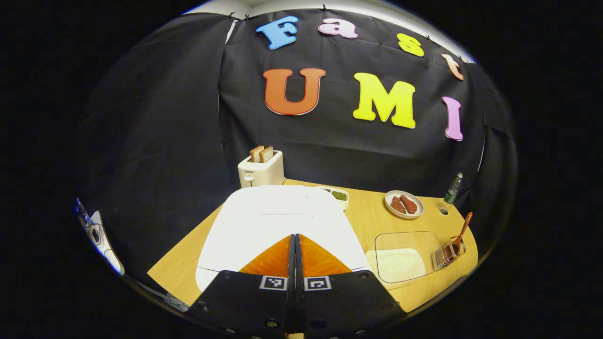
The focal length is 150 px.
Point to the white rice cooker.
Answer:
(278,219)

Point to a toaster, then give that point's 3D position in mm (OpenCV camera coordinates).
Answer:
(261, 169), at (-129, -11, 473)

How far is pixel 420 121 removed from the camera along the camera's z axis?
53.7 cm

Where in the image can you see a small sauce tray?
(338,194)

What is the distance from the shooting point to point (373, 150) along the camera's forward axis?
0.668 m

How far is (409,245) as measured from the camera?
318 mm

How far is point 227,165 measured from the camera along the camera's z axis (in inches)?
31.26

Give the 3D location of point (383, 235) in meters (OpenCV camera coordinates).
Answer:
(0.255, 0.222, 0.378)

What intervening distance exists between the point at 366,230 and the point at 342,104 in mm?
599

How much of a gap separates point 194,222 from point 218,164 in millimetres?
428

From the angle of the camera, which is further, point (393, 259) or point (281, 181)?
point (281, 181)

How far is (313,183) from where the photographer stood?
0.743 m

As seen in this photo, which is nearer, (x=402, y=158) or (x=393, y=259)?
(x=393, y=259)

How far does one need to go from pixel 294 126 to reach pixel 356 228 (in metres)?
0.559

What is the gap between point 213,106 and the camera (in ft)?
2.011

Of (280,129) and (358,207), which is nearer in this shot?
(358,207)

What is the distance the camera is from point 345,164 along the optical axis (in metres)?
0.722

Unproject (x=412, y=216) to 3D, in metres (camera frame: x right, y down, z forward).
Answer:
(0.418, 0.185, 0.424)

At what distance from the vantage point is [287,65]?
0.561 meters

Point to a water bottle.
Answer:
(452,188)

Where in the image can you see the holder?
(446,253)

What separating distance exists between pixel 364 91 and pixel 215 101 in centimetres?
74.4
